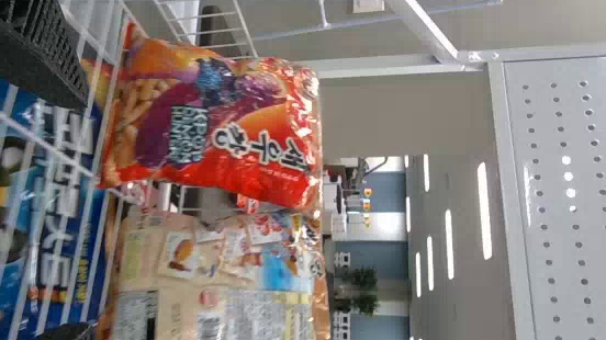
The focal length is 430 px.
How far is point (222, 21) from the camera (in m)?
1.265
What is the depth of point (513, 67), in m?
0.436
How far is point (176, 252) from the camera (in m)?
0.357
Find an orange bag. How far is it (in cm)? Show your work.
Location: (204, 120)
Opposite edges: (114, 110), (319, 134)
Apparent size = sqrt((319 - 114)^2 + (134 - 110)^2) = 206 px
Actual size ≈ 18.9 cm
Depth = focal length * actual size / apparent size = 430 * 18.9 / 206 = 39.5 cm
